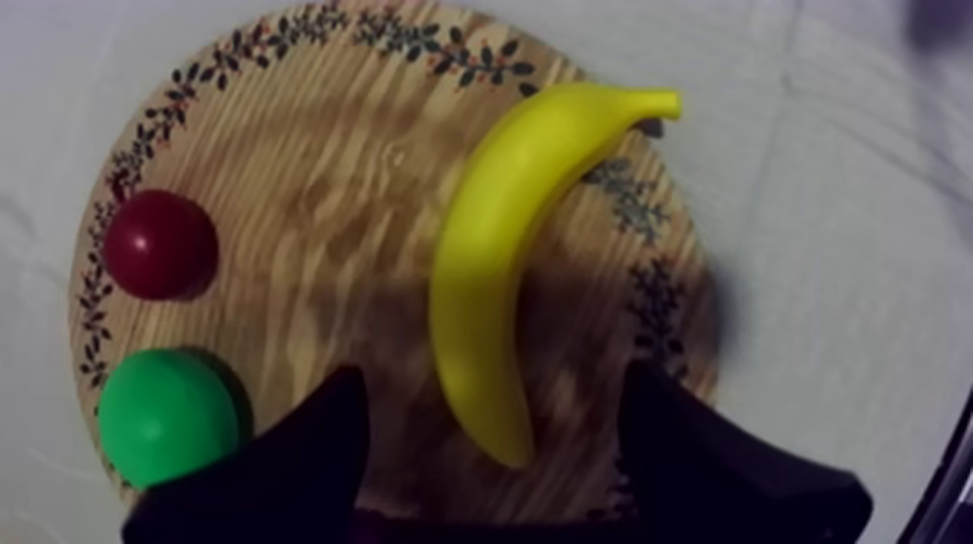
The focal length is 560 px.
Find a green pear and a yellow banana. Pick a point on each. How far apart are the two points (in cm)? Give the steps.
Green pear: at (167, 415), depth ≈ 19.7 cm
Yellow banana: at (507, 246), depth ≈ 20.1 cm
Offset in the image plane ≈ 15.4 cm
Depth offset = 20.1 - 19.7 = 0.4 cm
Distance = sqrt(offset in the image plane^2 + depth offset^2) = sqrt(15.4^2 + 0.4^2) = 15.4 cm
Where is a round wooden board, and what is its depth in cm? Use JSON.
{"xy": [335, 217], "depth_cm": 24.7}
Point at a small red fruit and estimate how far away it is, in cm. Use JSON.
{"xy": [159, 243], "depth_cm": 21.3}
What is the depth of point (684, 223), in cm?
21.4
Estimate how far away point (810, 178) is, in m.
0.22
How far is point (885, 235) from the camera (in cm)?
21.2
